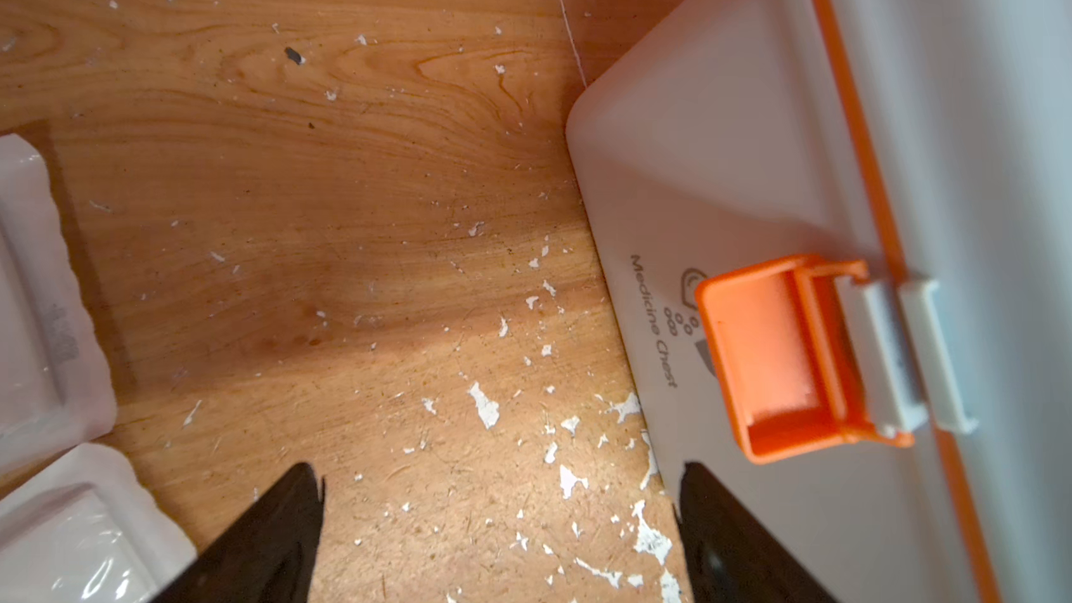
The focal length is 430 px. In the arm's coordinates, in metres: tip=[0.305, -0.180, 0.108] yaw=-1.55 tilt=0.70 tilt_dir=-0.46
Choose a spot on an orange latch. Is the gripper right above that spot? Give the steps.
Orange latch: pixel (775, 357)
Where the gripper would land: (425, 402)
Gap right in the picture: about 0.074 m
Gap up in the picture: about 0.024 m
Picture right, in the arm's axes = (cos(yaw), sin(yaw)) = (cos(-1.55), sin(-1.55)) = (0.021, -1.000)
Picture up, in the arm's axes = (-sin(yaw), cos(yaw)) = (1.000, 0.021)
Move = gap right * picture right + gap up * picture up = 0.074 * (0.021, -1.000) + 0.024 * (1.000, 0.021) = (0.026, -0.073) m
New position = tip + move = (0.305, -0.180) + (0.026, -0.073) = (0.331, -0.253) m
Distance to move = sqrt(0.026^2 + (-0.073)^2) = 0.077 m
Lined up (within 0.02 m)? 0.077 >= 0.02, so no
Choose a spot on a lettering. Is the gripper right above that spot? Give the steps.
Lettering: pixel (653, 320)
Where the gripper would land: (425, 402)
Gap right in the picture: about 0.094 m
Gap up in the picture: about 0.031 m
Picture right, in the arm's axes = (cos(yaw), sin(yaw)) = (cos(-1.55), sin(-1.55)) = (0.021, -1.000)
Picture up, in the arm's axes = (-sin(yaw), cos(yaw)) = (1.000, 0.021)
Move = gap right * picture right + gap up * picture up = 0.094 * (0.021, -1.000) + 0.031 * (1.000, 0.021) = (0.033, -0.093) m
New position = tip + move = (0.305, -0.180) + (0.033, -0.093) = (0.338, -0.273) m
Distance to move = sqrt(0.033^2 + (-0.093)^2) = 0.099 m
Lined up (within 0.02 m)? 0.099 >= 0.02, so no
